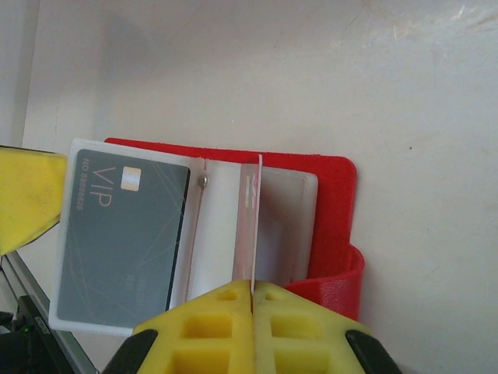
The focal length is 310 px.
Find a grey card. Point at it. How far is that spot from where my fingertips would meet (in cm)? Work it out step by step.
Where the fingertips would meet: at (251, 296), depth ≈ 9.4 cm
Grey card: at (127, 209), depth ≈ 14.7 cm
Ahead = object depth - fingertip depth = 14.7 - 9.4 = 5.3 cm
Right of the fingertips ≈ -5.9 cm
Down from the fingertips ≈ -2.3 cm
Straight-line distance = sqrt(ahead^2 + right^2 + down^2) = sqrt(5.3^2 + (-5.9)^2 + (-2.3)^2) = 8.3 cm
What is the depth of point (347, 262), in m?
0.102
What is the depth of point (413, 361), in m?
0.088
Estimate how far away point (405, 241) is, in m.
0.092
